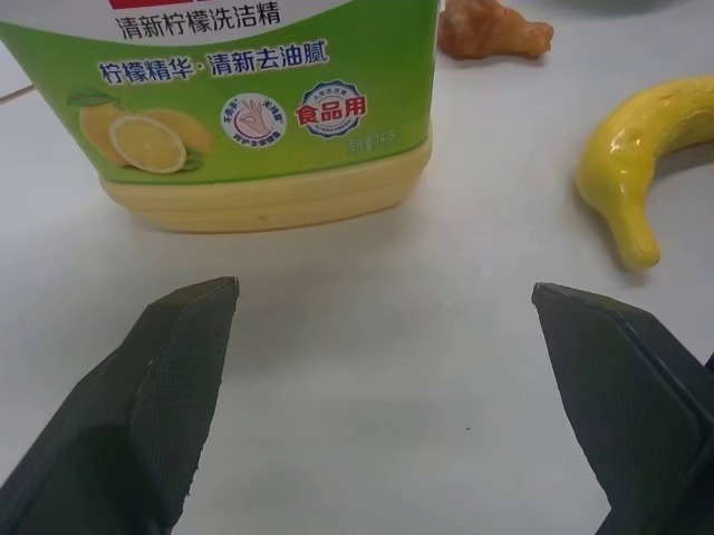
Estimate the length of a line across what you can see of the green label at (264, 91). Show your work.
Real size ≈ 12.7 cm
Edges: (40, 91), (430, 91)
Size in pixels = 430 - 40 = 390 px
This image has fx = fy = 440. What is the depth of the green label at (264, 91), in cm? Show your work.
Depth = focal length × real size / size in pixels = 440 × 12.7 / 390 = 14.3 cm
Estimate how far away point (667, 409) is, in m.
0.06
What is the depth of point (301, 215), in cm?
19.1
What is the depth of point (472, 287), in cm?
18.4
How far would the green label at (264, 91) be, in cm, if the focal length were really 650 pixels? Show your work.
Depth = focal length × real size / size in pixels = 650 × 12.7 / 390 = 21.2 cm
